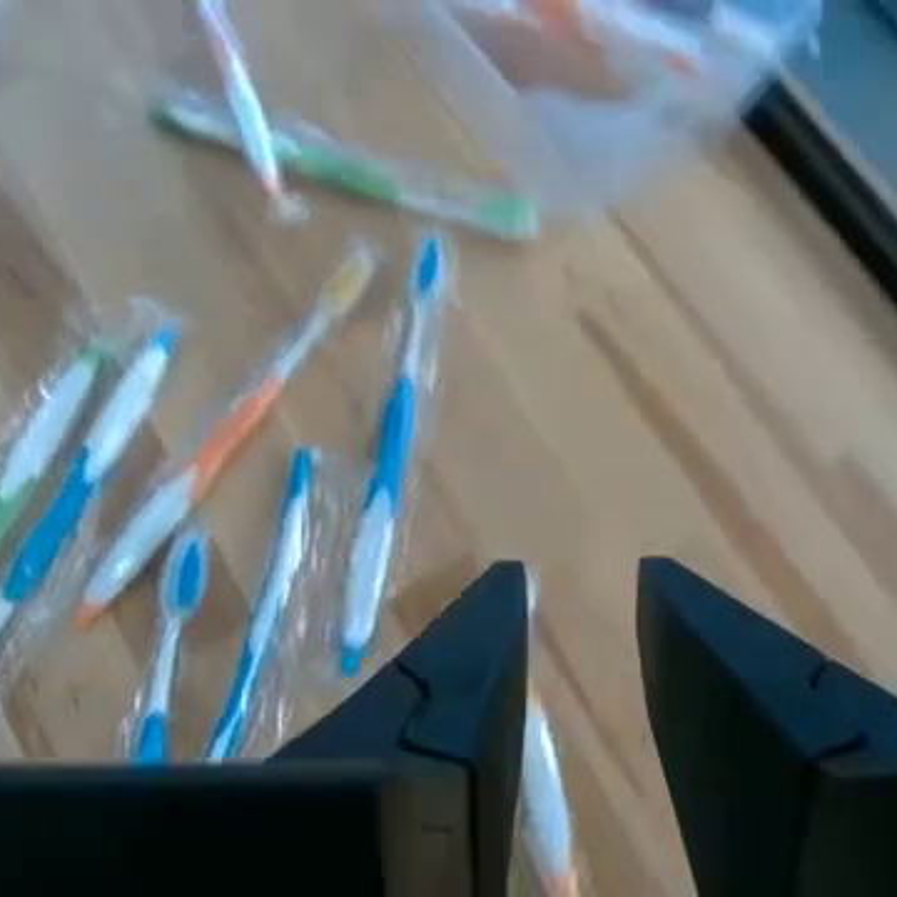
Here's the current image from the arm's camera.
(1) If y increases upward from the bottom of the image, is the y of the green-bristled toothbrush at (342, 165) minus the y of the pale-headed toothbrush at (165, 509) positive or negative?
Solution: positive
(2) Sweeping across the image from its right edge, which of the pale-headed toothbrush at (165, 509) or the green-bristled toothbrush at (342, 165) would the gripper draw level with first?
Solution: the green-bristled toothbrush
(3) If image x increased to the left instead, would the x of the green-bristled toothbrush at (342, 165) minus the x of the pale-headed toothbrush at (165, 509) be negative or positive?
Solution: negative
